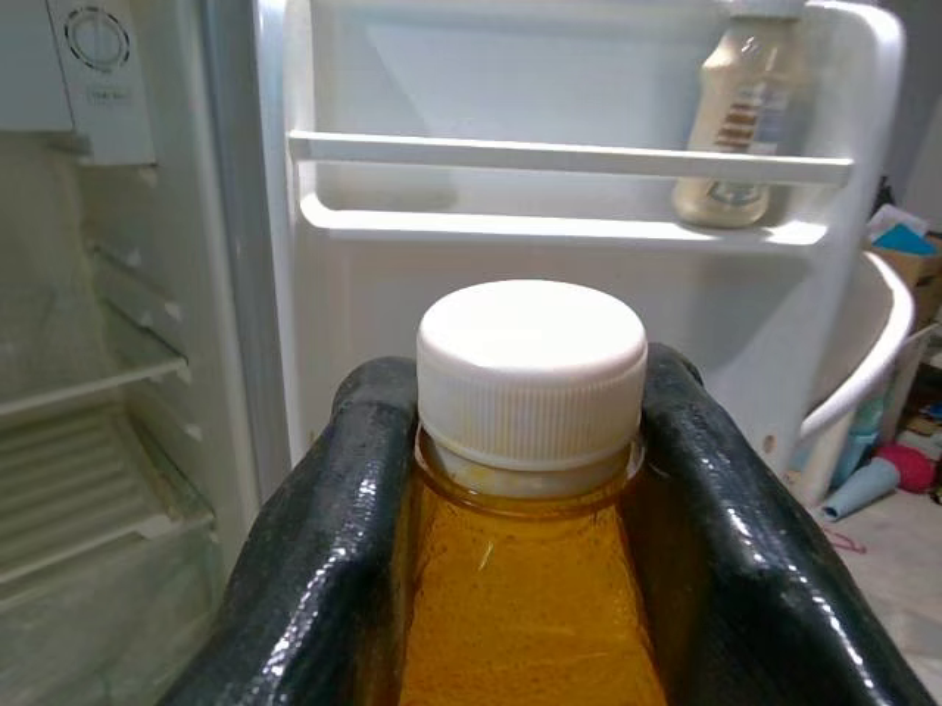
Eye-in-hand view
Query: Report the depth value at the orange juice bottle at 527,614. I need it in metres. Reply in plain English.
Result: The depth of the orange juice bottle at 527,614 is 0.074 metres.
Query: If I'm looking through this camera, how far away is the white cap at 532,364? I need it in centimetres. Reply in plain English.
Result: The white cap at 532,364 is at a depth of 6.2 centimetres.
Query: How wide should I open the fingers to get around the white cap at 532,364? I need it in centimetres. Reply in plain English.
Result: The white cap at 532,364 is roughly 2.6 centimetres across.
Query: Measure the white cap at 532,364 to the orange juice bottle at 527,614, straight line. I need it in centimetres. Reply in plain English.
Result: distance from the white cap at 532,364 to the orange juice bottle at 527,614 is roughly 3.4 centimetres
